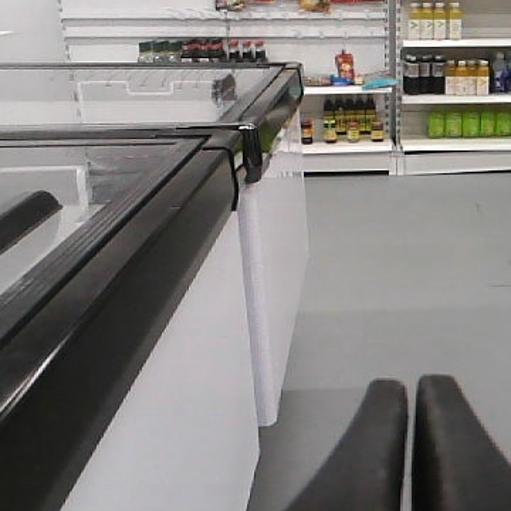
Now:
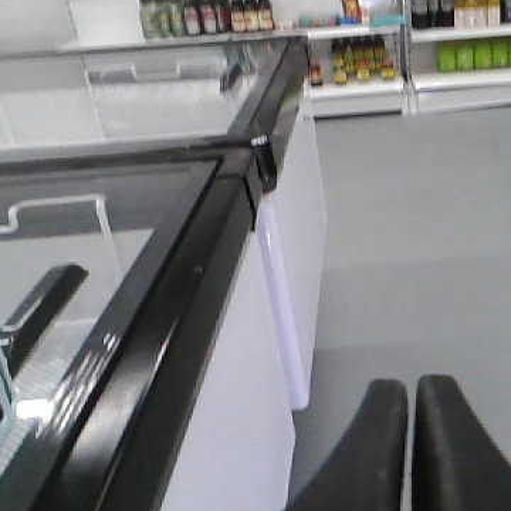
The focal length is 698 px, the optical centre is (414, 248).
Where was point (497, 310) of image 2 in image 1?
[474, 355]
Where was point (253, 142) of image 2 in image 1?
[241, 127]
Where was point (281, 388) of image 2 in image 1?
[249, 387]
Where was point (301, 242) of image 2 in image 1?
[281, 252]
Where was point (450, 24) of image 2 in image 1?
[441, 91]
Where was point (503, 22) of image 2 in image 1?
[491, 91]
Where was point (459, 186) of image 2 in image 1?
[441, 240]
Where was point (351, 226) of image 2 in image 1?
[331, 270]
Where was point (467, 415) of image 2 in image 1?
on the gripper
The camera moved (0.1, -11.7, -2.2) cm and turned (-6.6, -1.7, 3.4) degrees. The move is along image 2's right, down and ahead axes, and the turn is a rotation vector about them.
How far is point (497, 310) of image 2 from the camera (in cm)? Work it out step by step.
Match in image 1: (474, 355)
Lens distortion: small
Without the rotation = (474, 355) rotated by (6.6, 1.7, -3.4) degrees = (498, 270)
Shift in y = 270 − 310 = -40 px
Pixels from centre = 270 − 248 = 22 px
Depth = (focal length × move down − pixels from centre × move ahead) ÷ shift = (698 × (-11.7) − 22 × (-2.2)) ÷ (-40) = (-8166.6 − (-48.4)) ÷ (-40) = -8118.2 ÷ (-40) = 203.0 cm
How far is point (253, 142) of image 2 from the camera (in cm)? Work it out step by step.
Match in image 1: (241, 127)
Lens distortion: small
Without the rotation = (241, 127) rotated by (6.6, 1.7, -3.4) degrees = (249, 54)
Shift in y = 54 − 142 = -88 px
Pixels from centre = 54 − 248 = -194 px
Depth = (focal length × move down − pixels from centre × move ahead) ÷ shift = (698 × (-11.7) − (-194) × (-2.2)) ÷ (-88) = (-8166.6 − 426.8) ÷ (-88) = -8593.4 ÷ (-88) = 97.7 cm
